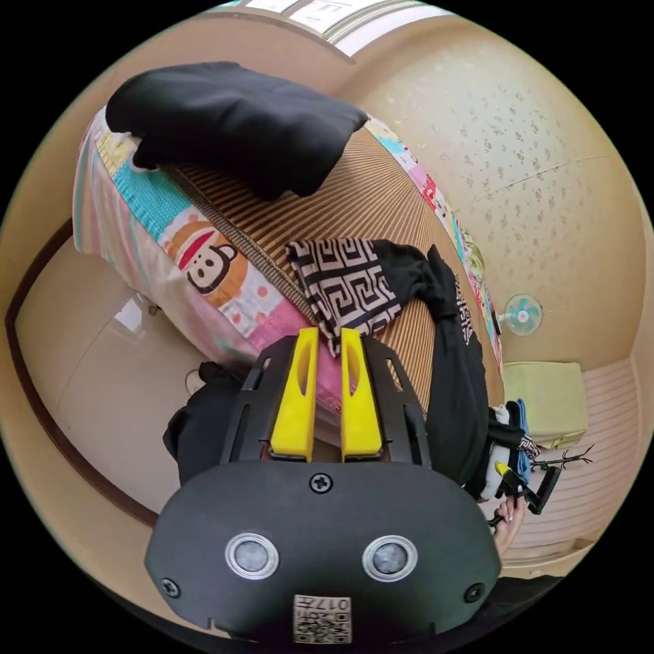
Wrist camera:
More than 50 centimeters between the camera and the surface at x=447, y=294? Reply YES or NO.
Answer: NO
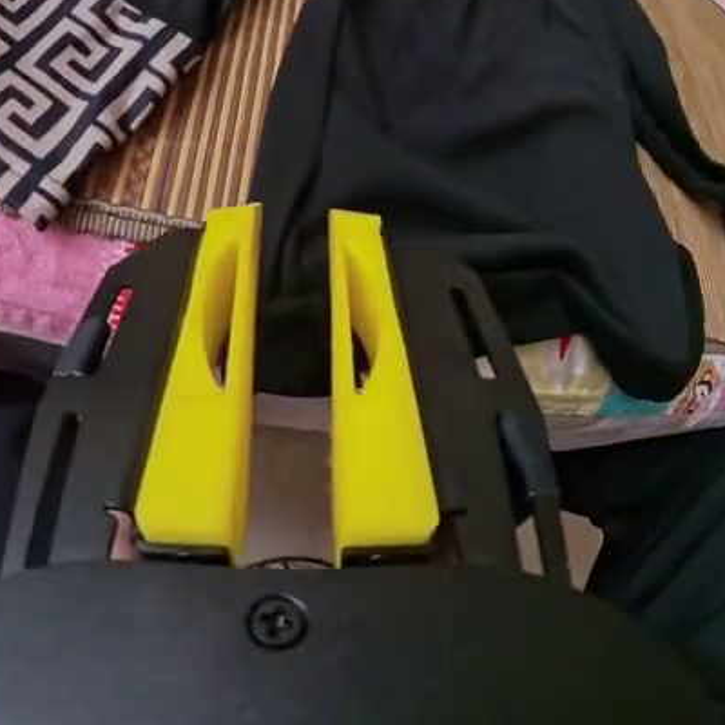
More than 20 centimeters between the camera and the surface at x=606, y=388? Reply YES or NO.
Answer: YES
